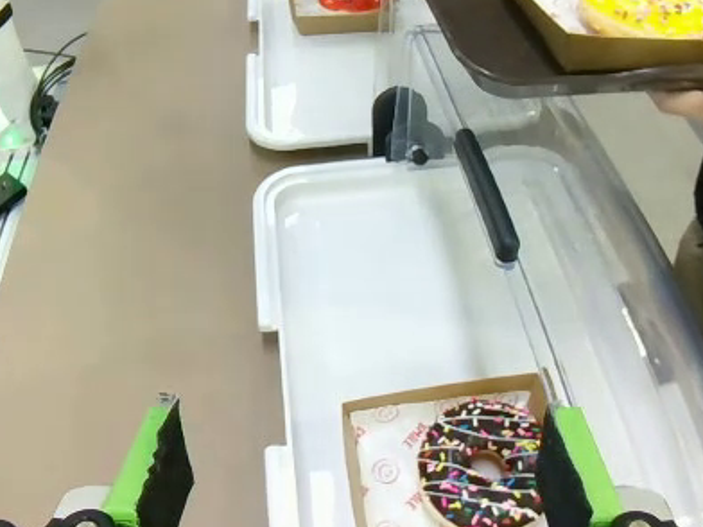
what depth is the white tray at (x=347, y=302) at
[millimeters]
524 mm.
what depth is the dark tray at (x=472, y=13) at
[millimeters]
398 mm.
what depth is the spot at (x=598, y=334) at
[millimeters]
499 mm.
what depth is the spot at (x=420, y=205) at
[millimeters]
595 mm.
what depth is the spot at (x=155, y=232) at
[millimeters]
590 mm.
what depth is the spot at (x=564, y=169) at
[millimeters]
597 mm.
